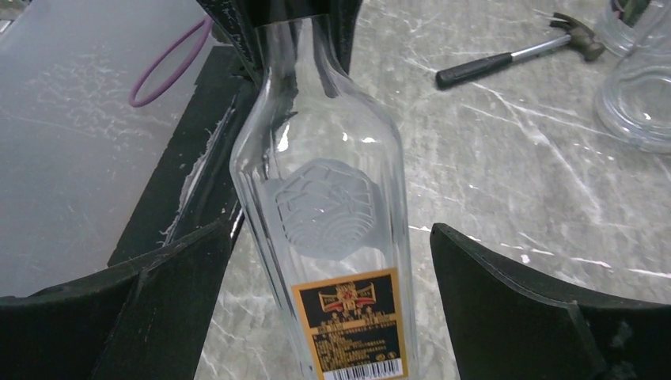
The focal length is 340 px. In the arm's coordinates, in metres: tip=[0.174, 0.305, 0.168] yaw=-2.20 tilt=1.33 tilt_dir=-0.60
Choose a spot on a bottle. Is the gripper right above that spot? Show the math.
Bottle: pixel (317, 156)
Where the gripper would land: (328, 231)
Offset right in the image: about 0.001 m
Offset up in the image: about 0.017 m
Image right, in the arm's axes = (cos(yaw), sin(yaw)) = (cos(-2.20), sin(-2.20)) = (-0.589, -0.808)
Image up, in the arm's axes = (-sin(yaw), cos(yaw)) = (0.808, -0.589)
Move = offset right * image right + offset up * image up = 0.001 * (-0.589, -0.808) + 0.017 * (0.808, -0.589) = (0.013, -0.011) m
New position = tip + move = (0.174, 0.305) + (0.013, -0.011) = (0.187, 0.294) m
Distance to move = sqrt(0.013^2 + (-0.011)^2) = 0.017 m
Lined up (within 0.02 m)? 0.017 < 0.02, so yes
